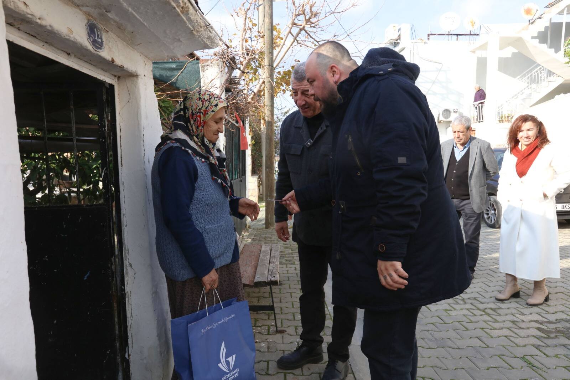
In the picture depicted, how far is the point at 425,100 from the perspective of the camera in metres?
1.88

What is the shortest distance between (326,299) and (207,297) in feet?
7.88

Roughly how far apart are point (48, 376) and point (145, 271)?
807mm

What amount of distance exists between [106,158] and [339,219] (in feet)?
4.60

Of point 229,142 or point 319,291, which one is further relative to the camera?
point 229,142

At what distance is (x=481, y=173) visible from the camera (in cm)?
482

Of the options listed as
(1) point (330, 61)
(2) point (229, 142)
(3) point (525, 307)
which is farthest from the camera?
(2) point (229, 142)

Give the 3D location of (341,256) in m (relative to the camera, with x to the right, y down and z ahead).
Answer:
(0.28, 0.33, 2.01)

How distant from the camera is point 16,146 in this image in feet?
4.19

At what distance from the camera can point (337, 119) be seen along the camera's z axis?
211cm

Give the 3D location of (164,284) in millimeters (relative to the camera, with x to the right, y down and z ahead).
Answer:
(-851, 667, 2857)

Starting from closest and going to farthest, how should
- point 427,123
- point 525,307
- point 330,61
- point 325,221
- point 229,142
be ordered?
point 427,123 → point 330,61 → point 325,221 → point 525,307 → point 229,142

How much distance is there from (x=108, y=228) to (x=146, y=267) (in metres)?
0.37

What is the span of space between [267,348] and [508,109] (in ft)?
68.0

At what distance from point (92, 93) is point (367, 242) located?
1851mm

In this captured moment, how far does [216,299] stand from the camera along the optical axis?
8.16ft

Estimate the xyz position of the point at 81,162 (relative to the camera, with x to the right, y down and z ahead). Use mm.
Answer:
(-1323, -177, 2617)

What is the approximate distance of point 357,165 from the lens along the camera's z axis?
6.25 feet

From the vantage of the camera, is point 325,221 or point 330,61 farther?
point 325,221

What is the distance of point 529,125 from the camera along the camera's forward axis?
414 centimetres

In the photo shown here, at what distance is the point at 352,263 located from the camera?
6.36ft

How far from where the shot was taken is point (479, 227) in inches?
188
